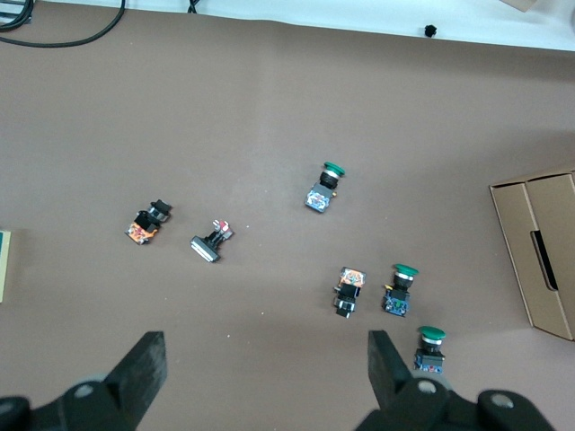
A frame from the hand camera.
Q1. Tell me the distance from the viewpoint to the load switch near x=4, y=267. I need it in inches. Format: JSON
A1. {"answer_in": 22.8}

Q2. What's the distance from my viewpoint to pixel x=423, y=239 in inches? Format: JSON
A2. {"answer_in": 22.6}

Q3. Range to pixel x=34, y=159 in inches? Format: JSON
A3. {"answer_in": 23.3}

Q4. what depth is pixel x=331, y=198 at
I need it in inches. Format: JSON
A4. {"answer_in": 22.8}

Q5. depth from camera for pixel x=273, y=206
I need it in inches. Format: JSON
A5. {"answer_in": 22.9}

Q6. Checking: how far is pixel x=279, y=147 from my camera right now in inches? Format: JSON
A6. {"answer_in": 23.0}

